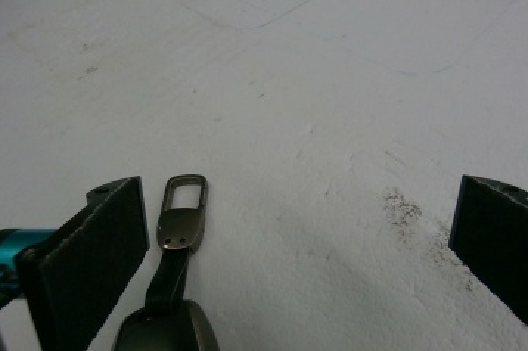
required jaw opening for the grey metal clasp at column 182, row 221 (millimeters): 22
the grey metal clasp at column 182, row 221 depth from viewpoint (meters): 0.147
